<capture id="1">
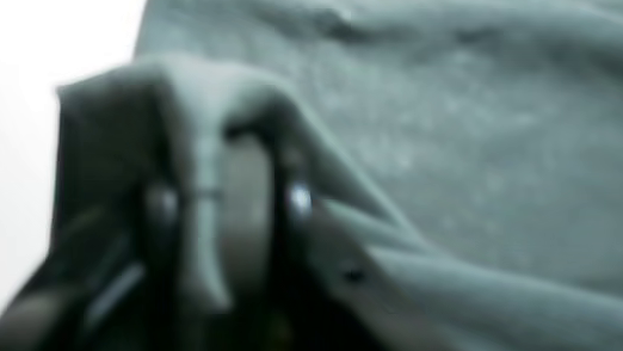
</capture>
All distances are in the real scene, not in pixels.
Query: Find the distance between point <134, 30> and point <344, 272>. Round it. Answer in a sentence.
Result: The distance is about 18 cm.
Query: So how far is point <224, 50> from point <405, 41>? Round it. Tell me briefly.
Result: Looks like 7 cm.
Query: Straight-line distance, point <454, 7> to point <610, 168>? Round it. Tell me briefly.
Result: approx 8 cm
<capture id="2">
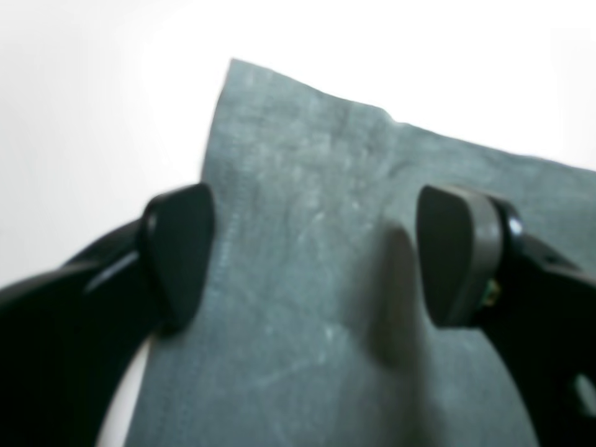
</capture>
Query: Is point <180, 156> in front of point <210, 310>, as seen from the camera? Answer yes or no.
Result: No.
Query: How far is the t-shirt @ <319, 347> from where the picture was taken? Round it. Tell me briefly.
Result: 11 cm or so.
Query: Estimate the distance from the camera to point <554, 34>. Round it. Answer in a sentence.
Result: I'd estimate 16 cm.
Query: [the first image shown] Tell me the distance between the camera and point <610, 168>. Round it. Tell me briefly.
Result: 26 cm from the camera.
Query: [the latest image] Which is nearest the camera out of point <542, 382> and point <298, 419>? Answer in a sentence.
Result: Point <542, 382> is the nearer one.
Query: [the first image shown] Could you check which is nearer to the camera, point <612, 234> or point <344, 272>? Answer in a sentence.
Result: Point <344, 272> is closest.
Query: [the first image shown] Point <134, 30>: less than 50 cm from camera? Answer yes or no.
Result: Yes.
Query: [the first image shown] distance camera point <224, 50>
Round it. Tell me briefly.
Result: Estimated at 25 cm.
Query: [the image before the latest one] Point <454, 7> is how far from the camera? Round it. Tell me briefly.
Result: Maybe 27 cm.
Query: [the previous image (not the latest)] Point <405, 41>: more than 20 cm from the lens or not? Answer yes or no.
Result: Yes.
